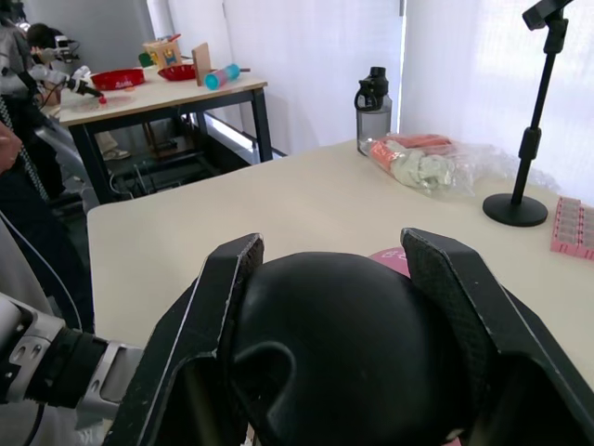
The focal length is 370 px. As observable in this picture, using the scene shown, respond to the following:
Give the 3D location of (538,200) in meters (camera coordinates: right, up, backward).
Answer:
(0.457, 0.038, -0.675)

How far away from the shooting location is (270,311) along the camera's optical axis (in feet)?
0.22

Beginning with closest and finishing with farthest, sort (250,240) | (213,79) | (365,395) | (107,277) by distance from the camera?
1. (365,395)
2. (250,240)
3. (107,277)
4. (213,79)

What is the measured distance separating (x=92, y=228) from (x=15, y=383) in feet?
1.72

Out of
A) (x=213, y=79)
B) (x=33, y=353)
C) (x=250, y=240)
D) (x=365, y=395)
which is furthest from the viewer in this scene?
(x=213, y=79)

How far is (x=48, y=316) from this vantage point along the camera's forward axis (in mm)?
324

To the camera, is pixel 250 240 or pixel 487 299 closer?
pixel 487 299

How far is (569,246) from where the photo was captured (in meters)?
0.55

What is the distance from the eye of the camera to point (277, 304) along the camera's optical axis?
6.8 cm

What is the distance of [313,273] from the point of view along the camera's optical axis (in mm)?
74

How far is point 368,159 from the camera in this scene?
3.030 feet

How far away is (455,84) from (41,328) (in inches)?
37.14

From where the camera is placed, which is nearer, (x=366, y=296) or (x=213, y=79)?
(x=366, y=296)

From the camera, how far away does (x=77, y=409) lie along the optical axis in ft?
1.00

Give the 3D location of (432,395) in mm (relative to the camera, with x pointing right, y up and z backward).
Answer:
(22, -29, -60)

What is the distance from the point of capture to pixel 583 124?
657mm

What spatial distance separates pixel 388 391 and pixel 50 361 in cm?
34.2

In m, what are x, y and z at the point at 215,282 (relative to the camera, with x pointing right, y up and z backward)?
(-0.016, -0.012, -0.071)

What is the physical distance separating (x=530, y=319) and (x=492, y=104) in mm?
897

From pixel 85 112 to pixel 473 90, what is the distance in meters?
1.40

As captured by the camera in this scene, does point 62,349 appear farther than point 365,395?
Yes

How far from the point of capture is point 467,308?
2.48 inches
